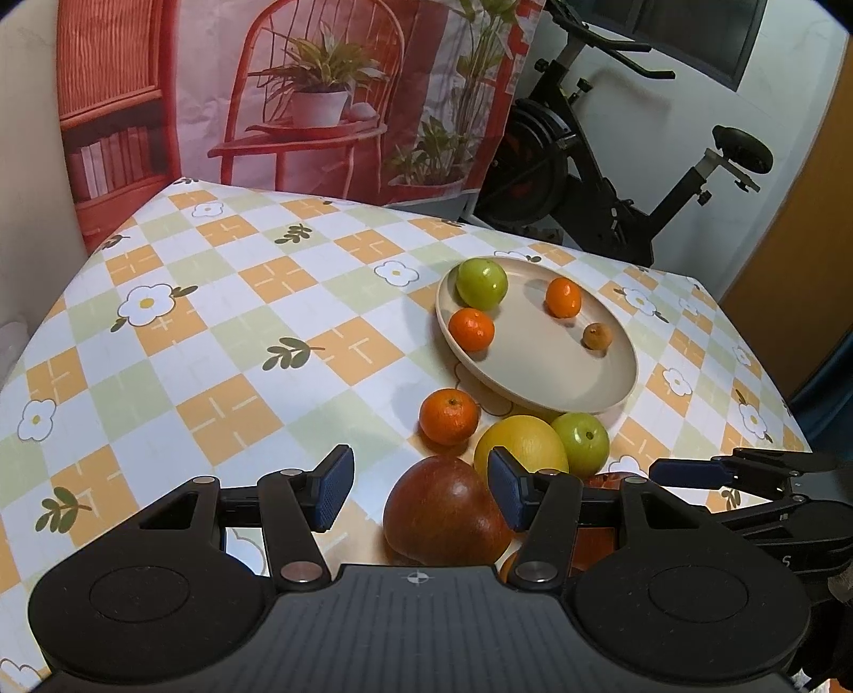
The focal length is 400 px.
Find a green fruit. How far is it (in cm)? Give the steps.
Position in the image: (481, 280)
Opposite edges: (456, 282), (507, 287)
Size in pixels = √((507 - 456)² + (287 - 282)²) = 51 px
Real size ≈ 4.6 cm
Distance = focal length · real size / size in pixels = 400 · 4.6 / 51 = 36.1 cm
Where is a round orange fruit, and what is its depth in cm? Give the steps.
Position in the image: (448, 419)
Opposite edges: (420, 411), (478, 423)
Size in pixels = √((478 - 420)² + (423 - 411)²) = 59 px
Real size ≈ 3.8 cm
Distance = focal length · real size / size in pixels = 400 · 3.8 / 59 = 25.8 cm
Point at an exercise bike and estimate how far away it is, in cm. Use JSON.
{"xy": [531, 184], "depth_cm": 129.2}
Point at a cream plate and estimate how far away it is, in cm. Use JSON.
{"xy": [537, 362], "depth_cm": 33.7}
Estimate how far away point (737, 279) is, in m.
0.71
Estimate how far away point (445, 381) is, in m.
0.30
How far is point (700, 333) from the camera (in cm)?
45.9
